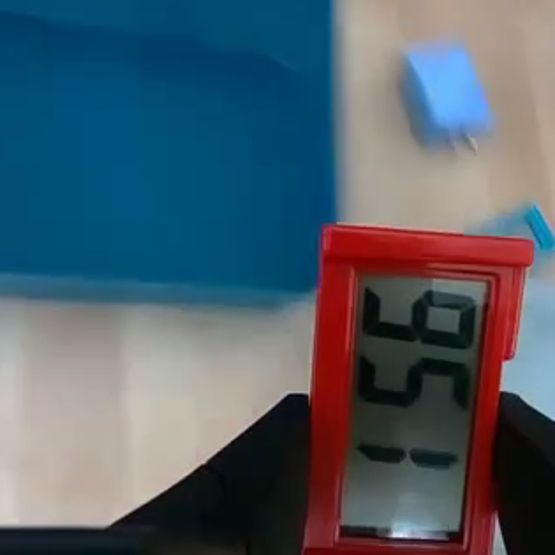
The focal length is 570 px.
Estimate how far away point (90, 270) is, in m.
0.30
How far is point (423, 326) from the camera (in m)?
0.09
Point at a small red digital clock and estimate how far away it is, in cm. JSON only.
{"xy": [416, 429], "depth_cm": 9.7}
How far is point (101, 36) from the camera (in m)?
0.33
